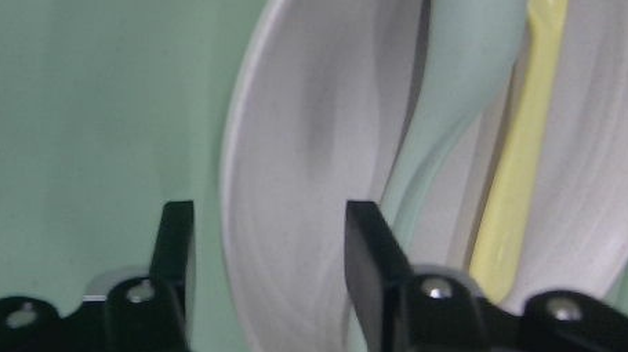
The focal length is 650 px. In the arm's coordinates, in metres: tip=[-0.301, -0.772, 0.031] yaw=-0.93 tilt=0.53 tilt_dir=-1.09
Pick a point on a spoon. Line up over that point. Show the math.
Spoon: pixel (478, 2)
Where the gripper would land: (244, 219)
Error right in the image ≈ 0.068 m
Error up in the image ≈ 0.053 m
Image right, in the arm's axes = (cos(yaw), sin(yaw)) = (cos(-0.93), sin(-0.93)) = (0.598, -0.802)
Image up, in the arm's axes = (-sin(yaw), cos(yaw)) = (0.802, 0.598)
Move = error right × image right + error up × image up = 0.068 × (0.598, -0.802) + 0.053 × (0.802, 0.598) = (0.083, -0.023) m
Target = tip + move = (-0.301, -0.772) + (0.083, -0.023) = (-0.218, -0.795) m
Length of the move = √(0.083² + (-0.023)²) = 0.086 m
Lined up already (within 0.02 m)? 0.086 ≥ 0.02, so no
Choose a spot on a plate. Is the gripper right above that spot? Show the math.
Plate: pixel (323, 91)
Where the gripper would land: (244, 219)
Error right in the image ≈ 0.028 m
Error up in the image ≈ 0.030 m
Image right, in the arm's axes = (cos(yaw), sin(yaw)) = (cos(-0.93), sin(-0.93)) = (0.598, -0.802)
Image up, in the arm's axes = (-sin(yaw), cos(yaw)) = (0.802, 0.598)
Move = error right × image right + error up × image up = 0.028 × (0.598, -0.802) + 0.030 × (0.802, 0.598) = (0.041, -0.005) m
Target = tip + move = (-0.301, -0.772) + (0.041, -0.005) = (-0.260, -0.777) m
Length of the move = √(0.041² + (-0.005)²) = 0.041 m
Lined up (within 0.02 m)? 0.041 ≥ 0.02, so no
